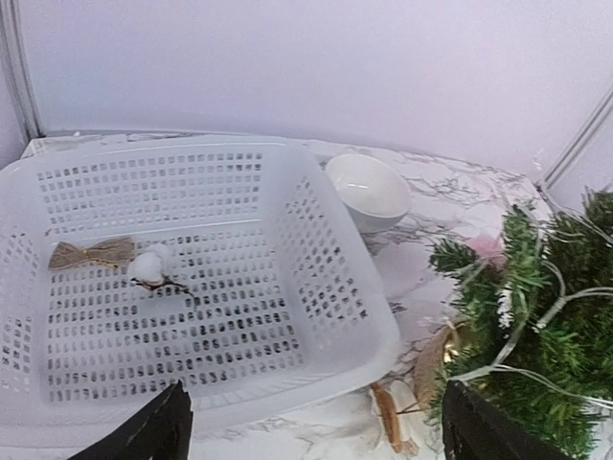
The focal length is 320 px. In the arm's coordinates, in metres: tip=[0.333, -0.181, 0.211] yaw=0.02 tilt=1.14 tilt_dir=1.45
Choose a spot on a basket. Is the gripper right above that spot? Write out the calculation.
Basket: at (285, 328)
Spot straight below the gripper: (253, 438)
Error right in the picture ~ 0.026 m
Error up in the picture ~ 0.112 m
Picture right, in the arm's axes = (cos(yaw), sin(yaw)) = (cos(0.02), sin(0.02)) = (1.000, 0.020)
Picture up, in the arm's axes = (-sin(yaw), cos(yaw)) = (-0.020, 1.000)
Move = error right * picture right + error up * picture up = 0.026 * (1.000, 0.020) + 0.112 * (-0.020, 1.000) = (0.024, 0.113) m
Target = tip + move = (0.333, -0.181) + (0.024, 0.113) = (0.357, -0.068) m
Distance to move = sqrt(0.024**2 + 0.113**2) = 0.116 m
Lined up (within 0.02 m)? 0.116 >= 0.02, so no
